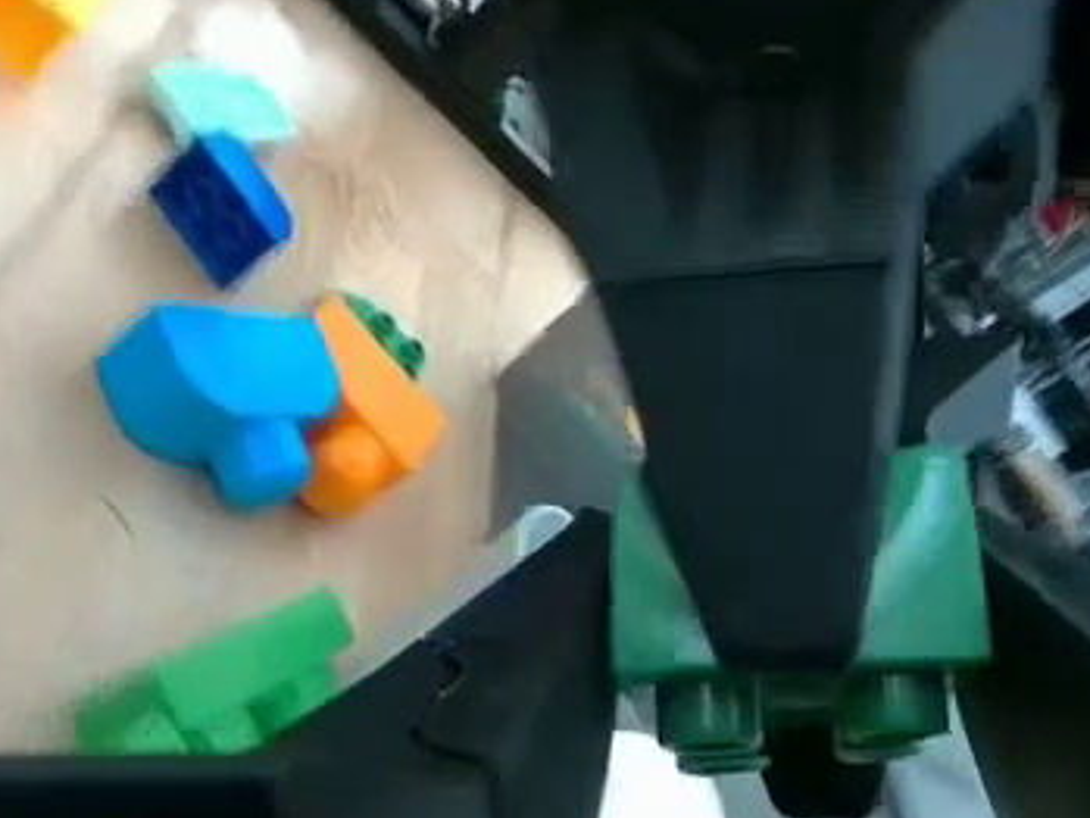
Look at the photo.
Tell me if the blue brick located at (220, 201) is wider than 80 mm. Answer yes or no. no
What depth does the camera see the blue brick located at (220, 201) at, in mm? Around 354 mm.
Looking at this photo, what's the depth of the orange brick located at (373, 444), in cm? 33.8 cm from the camera.
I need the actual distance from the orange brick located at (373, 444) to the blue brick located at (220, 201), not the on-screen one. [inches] Best guess: 4.1 in.
